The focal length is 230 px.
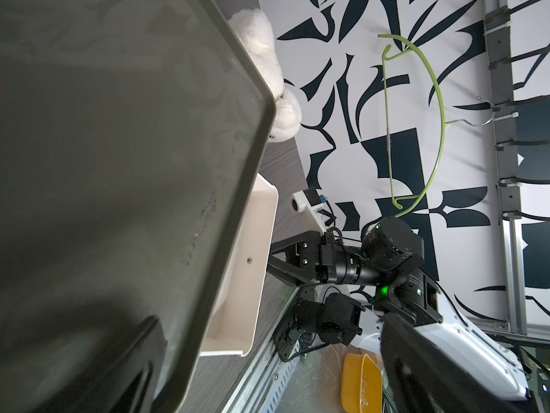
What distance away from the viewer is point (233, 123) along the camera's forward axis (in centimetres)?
15.3

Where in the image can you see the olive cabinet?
(74, 143)

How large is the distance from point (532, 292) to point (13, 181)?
907 millimetres

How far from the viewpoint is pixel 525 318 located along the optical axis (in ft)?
1.979

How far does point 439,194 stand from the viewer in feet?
2.012

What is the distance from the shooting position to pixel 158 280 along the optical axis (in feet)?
0.346

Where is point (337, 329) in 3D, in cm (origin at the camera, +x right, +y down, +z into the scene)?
(12.8, 23.4, 48.3)

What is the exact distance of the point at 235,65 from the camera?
0.516ft

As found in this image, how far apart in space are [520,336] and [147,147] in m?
0.926

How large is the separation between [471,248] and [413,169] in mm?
248

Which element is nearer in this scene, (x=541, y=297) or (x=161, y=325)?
(x=161, y=325)

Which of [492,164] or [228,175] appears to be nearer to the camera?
[228,175]

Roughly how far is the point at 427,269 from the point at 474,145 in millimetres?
348

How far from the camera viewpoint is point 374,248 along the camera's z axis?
33.0 centimetres

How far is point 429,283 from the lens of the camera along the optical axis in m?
0.379

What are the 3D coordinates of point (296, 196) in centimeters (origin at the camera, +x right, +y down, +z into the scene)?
(3.4, -1.6, 37.8)

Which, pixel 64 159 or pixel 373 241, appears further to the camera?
pixel 373 241

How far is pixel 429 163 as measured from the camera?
597 mm
